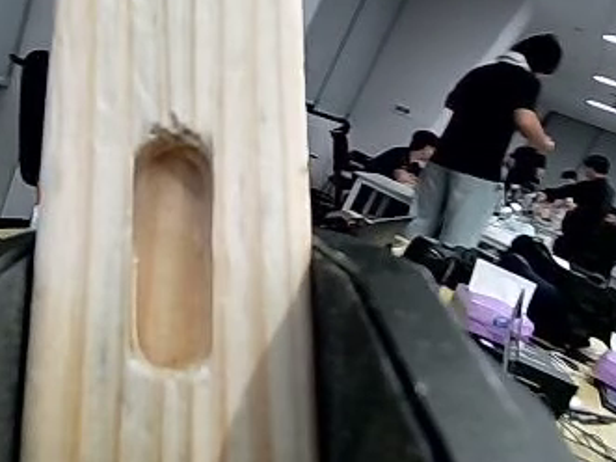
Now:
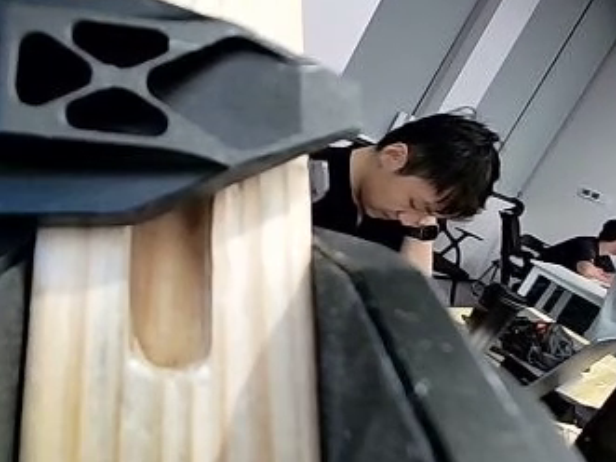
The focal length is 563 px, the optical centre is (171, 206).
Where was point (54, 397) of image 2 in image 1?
moved
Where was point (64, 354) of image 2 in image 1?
moved
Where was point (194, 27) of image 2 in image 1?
moved
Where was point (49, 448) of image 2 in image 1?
moved
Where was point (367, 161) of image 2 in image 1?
hidden
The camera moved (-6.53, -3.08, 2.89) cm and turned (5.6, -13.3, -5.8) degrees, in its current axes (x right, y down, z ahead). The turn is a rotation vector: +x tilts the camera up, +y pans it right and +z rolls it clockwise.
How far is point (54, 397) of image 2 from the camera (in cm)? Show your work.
Same point in image 1: it moved, so can't triangulate
Depth by eye ≈ 7.7 cm
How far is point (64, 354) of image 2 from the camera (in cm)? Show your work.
Same point in image 1: it moved, so can't triangulate
Depth by eye ≈ 7.8 cm
